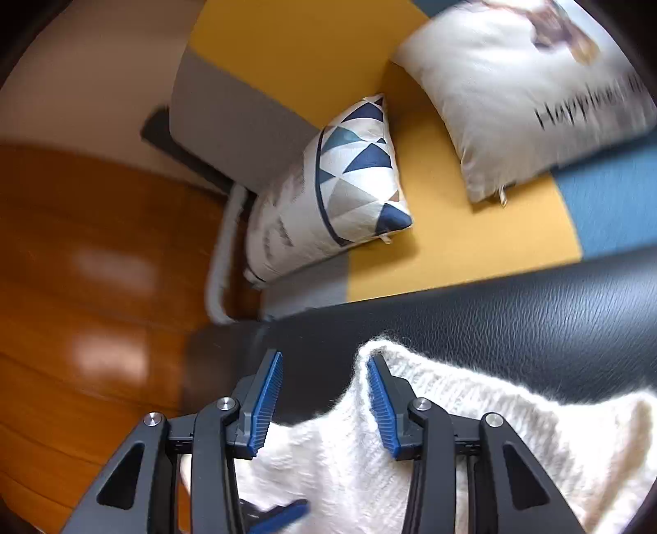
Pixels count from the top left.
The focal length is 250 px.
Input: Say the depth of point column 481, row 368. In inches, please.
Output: about 3.5 inches
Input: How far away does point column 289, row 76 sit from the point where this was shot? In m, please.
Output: about 0.395 metres
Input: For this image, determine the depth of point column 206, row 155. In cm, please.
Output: about 66.5 centimetres
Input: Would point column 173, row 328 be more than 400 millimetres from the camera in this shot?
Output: yes
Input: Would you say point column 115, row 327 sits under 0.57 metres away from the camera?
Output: no
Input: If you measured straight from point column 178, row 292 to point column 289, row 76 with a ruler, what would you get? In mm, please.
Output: about 1009 millimetres
